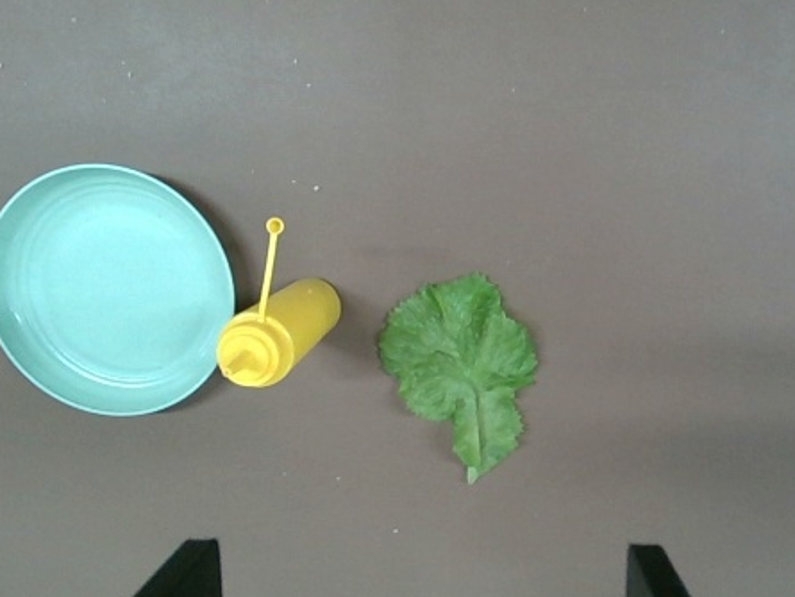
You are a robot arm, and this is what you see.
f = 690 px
If this image were shown on a transparent display and viewed from its back, is the yellow squeeze bottle located at (267, 340) to the right or left of the green lettuce leaf?
A: right
B: left
=> A
Is a rightward move in the image the correct choice for getting from the green lettuce leaf to the yellow squeeze bottle located at (267, 340)?
A: no
B: yes
=> A
